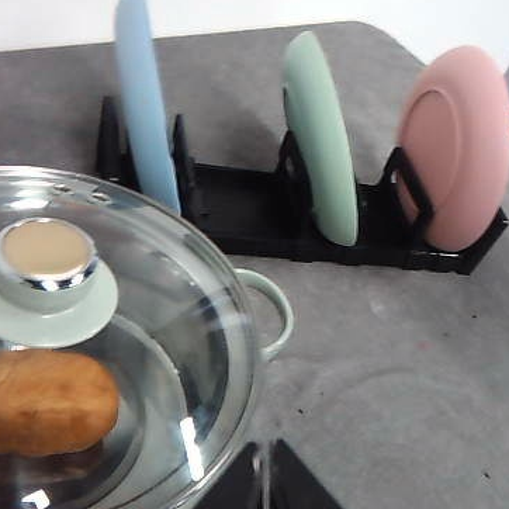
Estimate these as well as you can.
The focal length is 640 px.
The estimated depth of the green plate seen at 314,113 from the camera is 20.8in.
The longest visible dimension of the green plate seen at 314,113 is 7.7in.
